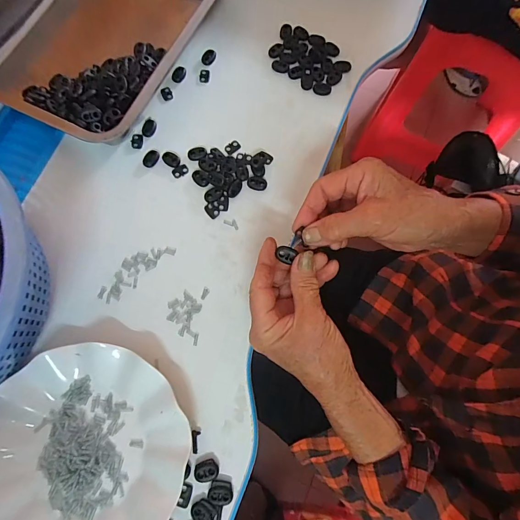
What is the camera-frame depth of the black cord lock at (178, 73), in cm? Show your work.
Edges: (178, 66), (178, 83)
Physical size across the line of sight ≈ 2.1 cm
Apparent size = 83 − 66 = 17 px
Focal length ≈ 350 px
Distance from the camera = focal length × physical size ÷ apparent size = 350 × 2.1 ÷ 17 = 43.2 cm
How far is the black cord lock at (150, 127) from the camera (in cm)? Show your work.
Edges: (152, 119), (145, 137)
Physical size across the line of sight ≈ 2.2 cm
Apparent size = √((152 − 145)² + (137 − 119)²) = 19 px
Distance from the camera = focal length × physical size ÷ apparent size = 350 × 2.2 ÷ 19 = 40.5 cm
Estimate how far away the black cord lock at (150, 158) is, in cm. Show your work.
Edges: (156, 150), (145, 167)
Physical size across the line of sight ≈ 2.2 cm
Apparent size = √((156 − 145)² + (167 − 150)²) = 20 px
Distance from the camera = focal length × physical size ÷ apparent size = 350 × 2.2 ÷ 20 = 38.5 cm
